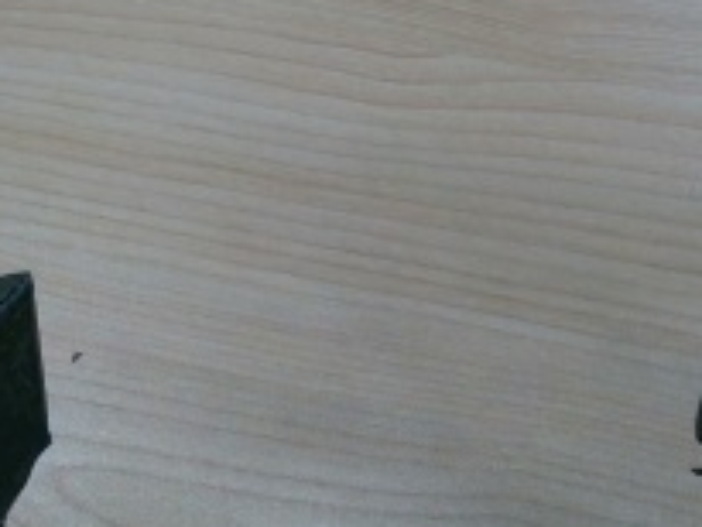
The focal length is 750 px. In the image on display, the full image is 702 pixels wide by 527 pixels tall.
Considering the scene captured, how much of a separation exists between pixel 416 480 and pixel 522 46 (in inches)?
4.69

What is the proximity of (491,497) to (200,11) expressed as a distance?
0.148 meters

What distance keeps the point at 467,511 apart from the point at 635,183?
8.6 centimetres

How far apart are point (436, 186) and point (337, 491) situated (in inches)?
2.86

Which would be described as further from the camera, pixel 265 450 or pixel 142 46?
pixel 142 46

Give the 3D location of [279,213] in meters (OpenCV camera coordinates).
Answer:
(-0.016, -0.011, 0.166)

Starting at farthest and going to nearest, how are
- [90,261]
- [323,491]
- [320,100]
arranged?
[320,100], [90,261], [323,491]

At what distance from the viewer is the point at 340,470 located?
0.134m

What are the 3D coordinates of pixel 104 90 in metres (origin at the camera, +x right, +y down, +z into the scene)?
(-0.063, -0.044, 0.187)

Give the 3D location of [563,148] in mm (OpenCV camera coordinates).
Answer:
(49, -27, 177)

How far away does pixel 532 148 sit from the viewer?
0.177 metres

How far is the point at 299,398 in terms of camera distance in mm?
141

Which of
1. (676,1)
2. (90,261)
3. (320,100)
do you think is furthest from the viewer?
(676,1)

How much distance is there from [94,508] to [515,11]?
6.36 inches

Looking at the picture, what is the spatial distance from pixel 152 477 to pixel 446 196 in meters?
0.086

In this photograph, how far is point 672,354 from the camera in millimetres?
148

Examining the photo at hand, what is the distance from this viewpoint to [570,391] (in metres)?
0.143

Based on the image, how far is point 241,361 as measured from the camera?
145mm

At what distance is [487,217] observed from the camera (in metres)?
0.165

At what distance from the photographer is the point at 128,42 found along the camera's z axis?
19.7cm

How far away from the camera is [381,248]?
160 millimetres

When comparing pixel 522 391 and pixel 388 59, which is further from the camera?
pixel 388 59

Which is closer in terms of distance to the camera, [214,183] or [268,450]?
[268,450]
